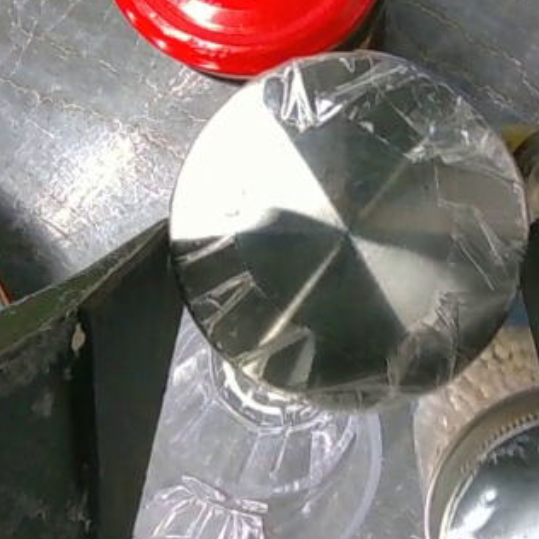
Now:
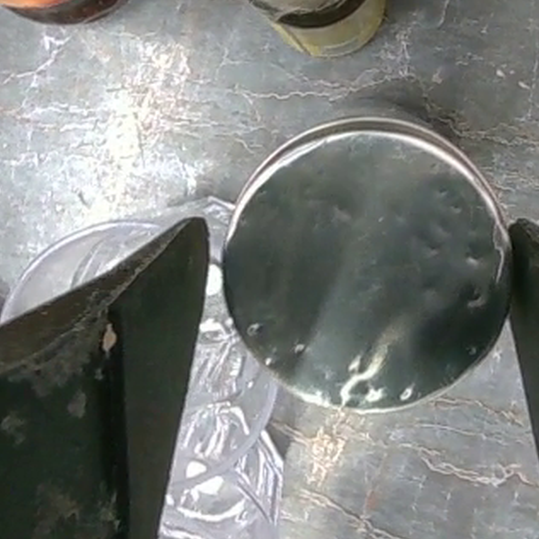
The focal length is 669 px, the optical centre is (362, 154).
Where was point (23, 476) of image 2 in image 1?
on the gripper
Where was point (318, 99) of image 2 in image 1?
hidden
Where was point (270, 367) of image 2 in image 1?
moved
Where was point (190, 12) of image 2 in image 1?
hidden
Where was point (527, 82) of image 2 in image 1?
out of view
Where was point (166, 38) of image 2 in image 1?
hidden
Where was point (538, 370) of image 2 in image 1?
on the gripper
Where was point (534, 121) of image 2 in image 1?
out of view
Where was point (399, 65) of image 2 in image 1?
out of view
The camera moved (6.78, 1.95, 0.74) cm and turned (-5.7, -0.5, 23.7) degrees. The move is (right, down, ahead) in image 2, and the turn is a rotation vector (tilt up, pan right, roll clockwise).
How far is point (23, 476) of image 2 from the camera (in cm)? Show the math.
Match in image 1: it moves with the camera, so can't triangulate
Estimated depth ≈ 6.5 cm
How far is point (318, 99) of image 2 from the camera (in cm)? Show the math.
Match in image 1: hidden, so can't triangulate
Estimated depth ≈ 27.3 cm
